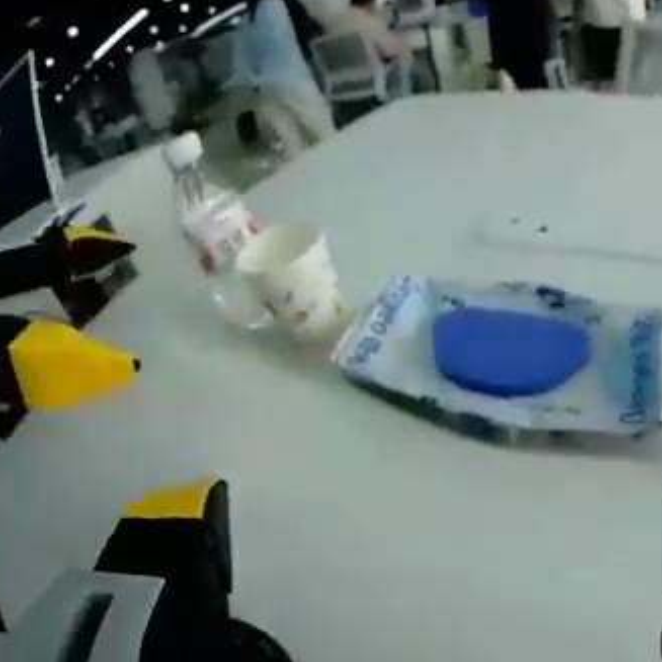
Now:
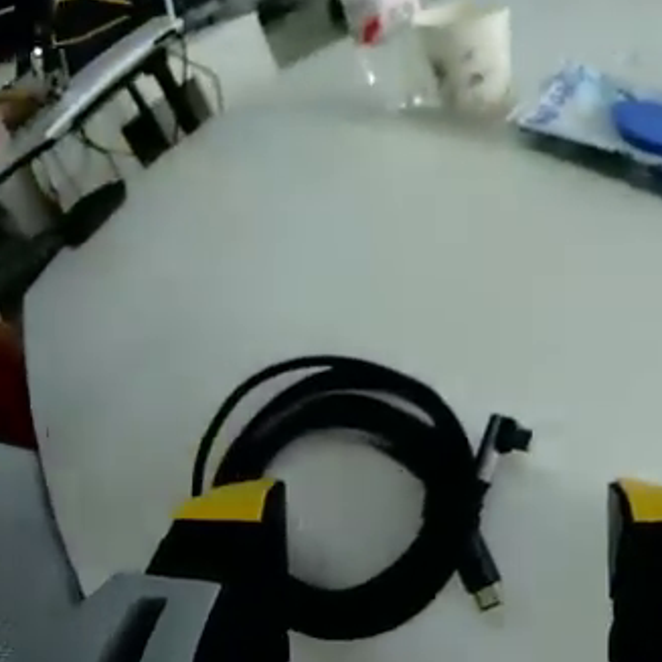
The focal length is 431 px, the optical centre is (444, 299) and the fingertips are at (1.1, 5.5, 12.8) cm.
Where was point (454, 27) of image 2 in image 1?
[271, 274]
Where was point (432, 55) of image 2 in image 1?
[259, 296]
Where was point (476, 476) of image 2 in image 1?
out of view
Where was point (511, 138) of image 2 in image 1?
[336, 372]
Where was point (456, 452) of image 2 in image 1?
out of view
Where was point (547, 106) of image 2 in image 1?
[369, 337]
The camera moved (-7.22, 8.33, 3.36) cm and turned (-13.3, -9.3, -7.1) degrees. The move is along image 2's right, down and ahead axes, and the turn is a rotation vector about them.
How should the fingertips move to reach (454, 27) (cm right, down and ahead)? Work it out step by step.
Same point in image 1: (271, 274)
Lens distortion: too large to triangulate
Depth ≈ 23.7 cm
Right of the camera ≈ 0.7 cm
Down from the camera ≈ -17.5 cm
Offset = (right, down, depth) - fingertips = (0.7, -17.5, 23.7) - (1.1, 5.5, 12.8) = (-0.4, -23.0, 10.9) cm
Would closing now pinch that exact spot? no
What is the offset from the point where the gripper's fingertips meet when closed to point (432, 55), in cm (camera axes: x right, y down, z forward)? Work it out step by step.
Same point in image 1: (259, 296)
Lens distortion: too large to triangulate
Depth ≈ 26.4 cm
Right of the camera ≈ -0.8 cm
Down from the camera ≈ -16.9 cm
Offset = (right, down, depth) - fingertips = (-0.8, -16.9, 26.4) - (1.1, 5.5, 12.8) = (-1.9, -22.4, 13.6) cm
Would closing now pinch that exact spot? no
